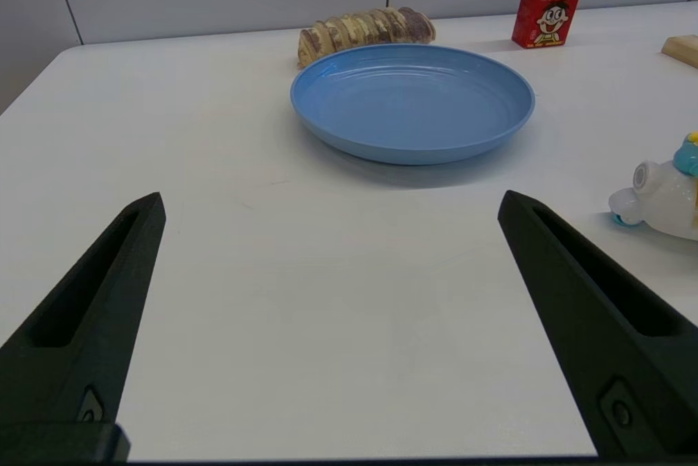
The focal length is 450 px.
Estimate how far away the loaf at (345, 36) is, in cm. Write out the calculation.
True span ≈ 14.8 cm
Edges: (299, 46), (429, 19)
Span in pixels = sqrt((429 - 299)^2 + (46 - 19)^2) = 133 px
Depth = focal length * true span / span in pixels = 450 * 14.8 / 133 = 50.1 cm
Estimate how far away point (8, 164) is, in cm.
37.1
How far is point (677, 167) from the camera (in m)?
0.241
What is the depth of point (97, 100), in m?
0.456
